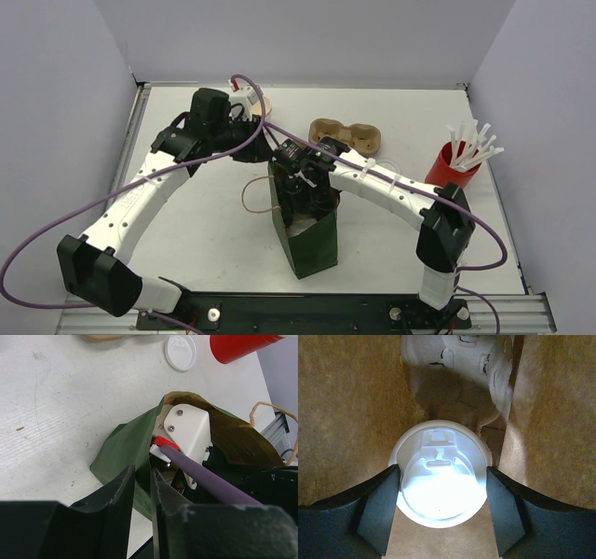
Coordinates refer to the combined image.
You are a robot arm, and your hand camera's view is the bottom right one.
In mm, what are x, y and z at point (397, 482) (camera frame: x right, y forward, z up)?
(-31, 115, -23)

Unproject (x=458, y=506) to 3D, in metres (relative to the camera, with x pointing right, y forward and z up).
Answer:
(0.009, 0.132, -0.043)

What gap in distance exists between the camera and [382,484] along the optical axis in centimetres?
9.1

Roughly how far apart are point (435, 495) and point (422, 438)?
4.2 centimetres

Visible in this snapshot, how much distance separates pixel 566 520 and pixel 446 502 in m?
0.106

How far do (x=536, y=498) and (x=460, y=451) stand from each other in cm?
6.2

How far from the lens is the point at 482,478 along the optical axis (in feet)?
0.433

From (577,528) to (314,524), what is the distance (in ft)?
0.145

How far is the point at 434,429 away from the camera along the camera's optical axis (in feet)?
0.421

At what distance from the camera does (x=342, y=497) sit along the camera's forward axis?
7.3 cm

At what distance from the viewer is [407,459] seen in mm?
128

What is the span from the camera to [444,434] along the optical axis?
129 millimetres

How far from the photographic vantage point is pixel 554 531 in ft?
0.100

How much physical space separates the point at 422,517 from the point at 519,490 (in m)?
0.076

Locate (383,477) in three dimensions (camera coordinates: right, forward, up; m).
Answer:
(-0.035, 0.101, -0.017)

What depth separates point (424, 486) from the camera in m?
0.128

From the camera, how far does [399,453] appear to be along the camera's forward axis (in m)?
0.128
